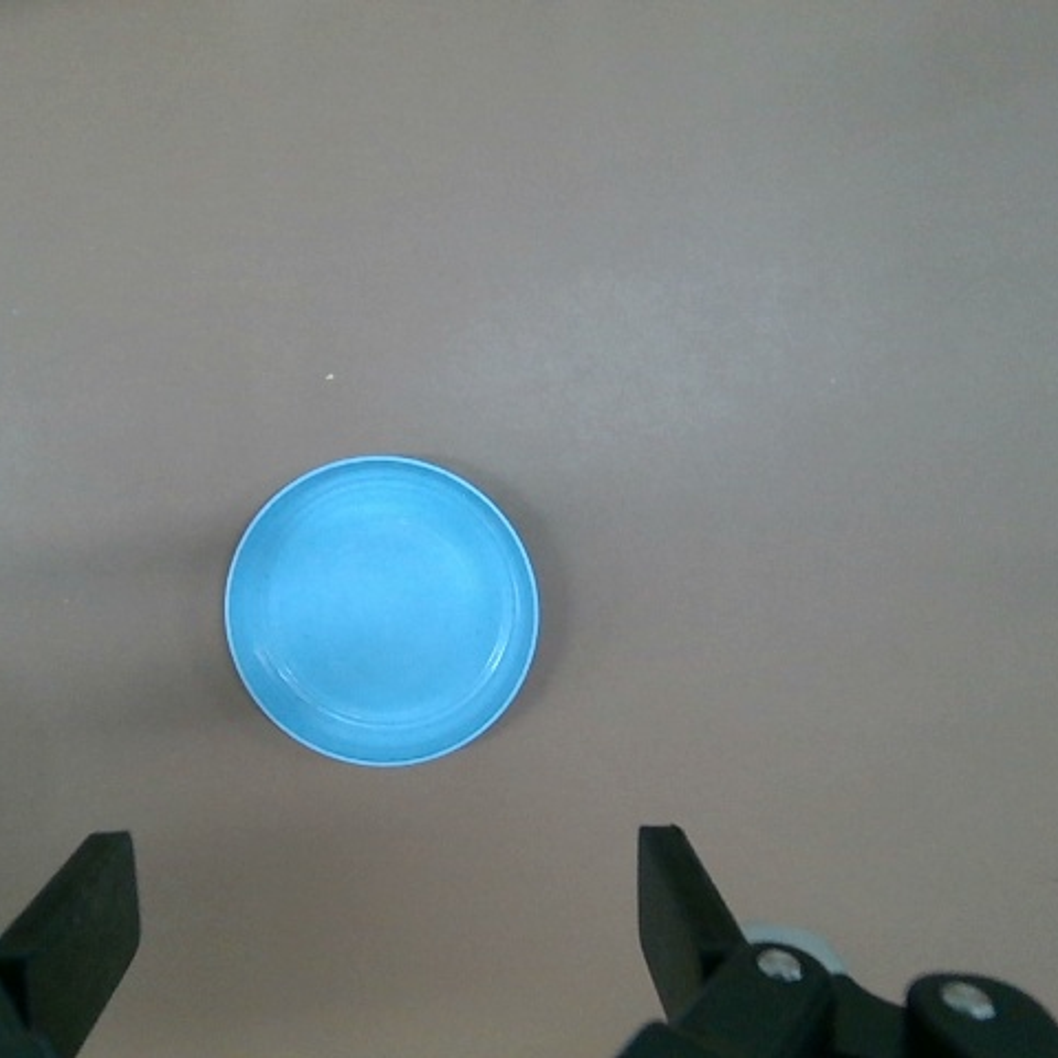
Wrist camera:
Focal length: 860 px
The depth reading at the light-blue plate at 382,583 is 21.7 inches.
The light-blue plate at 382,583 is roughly 7.8 inches across.
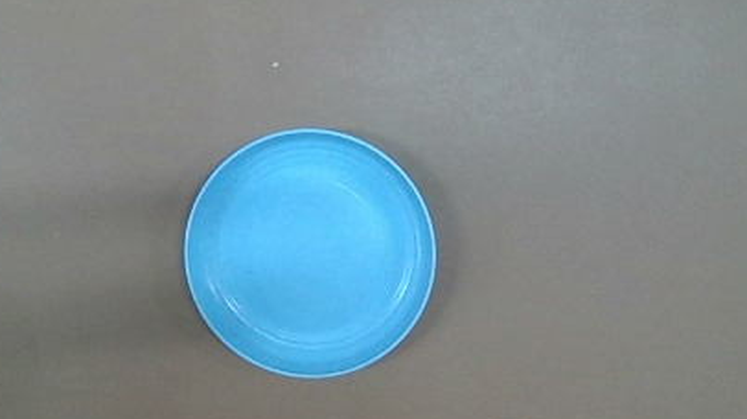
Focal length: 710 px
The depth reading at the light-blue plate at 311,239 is 22.6 inches.
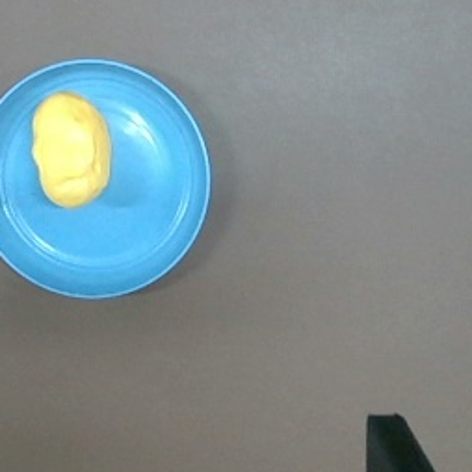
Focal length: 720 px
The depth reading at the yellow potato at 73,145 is 22.0 inches.
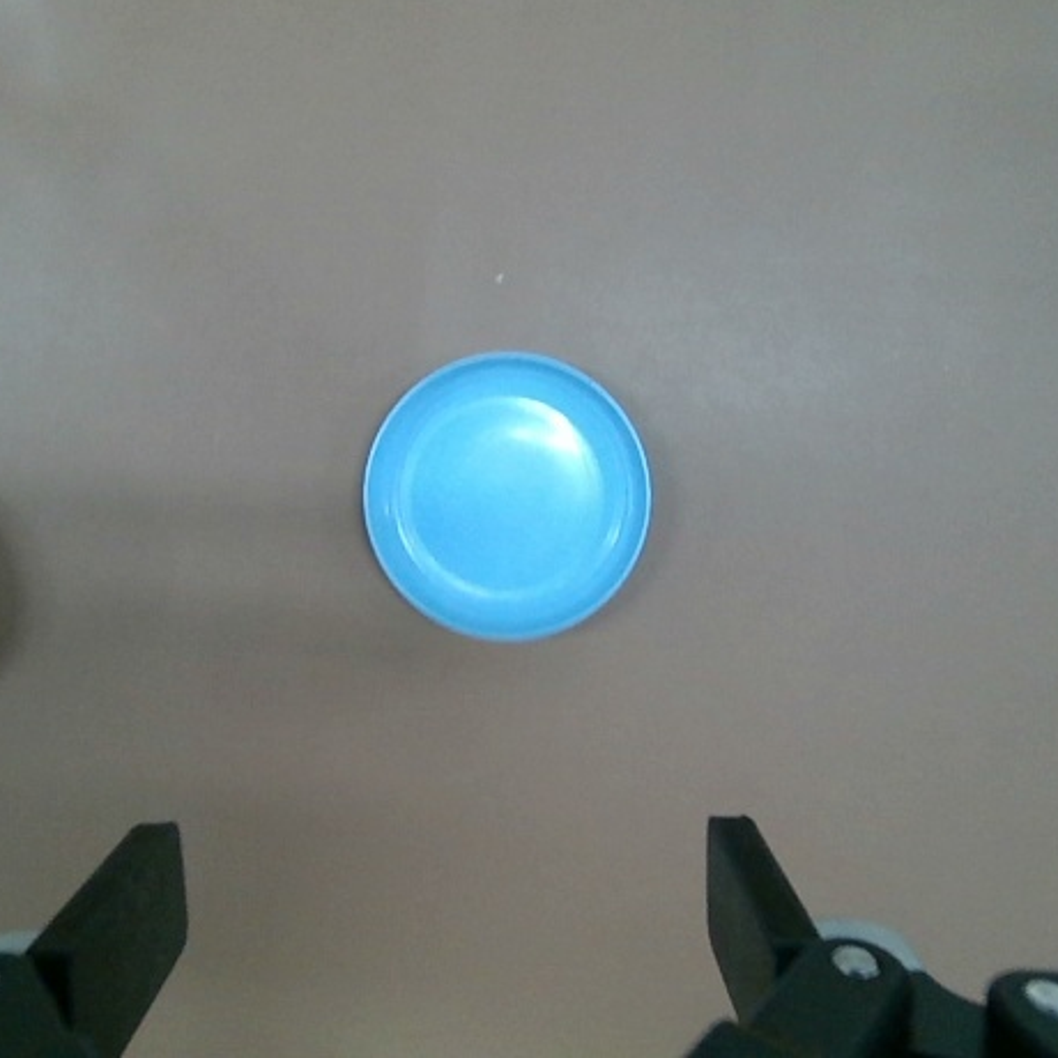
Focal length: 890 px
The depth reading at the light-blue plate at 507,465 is 24.7 inches.
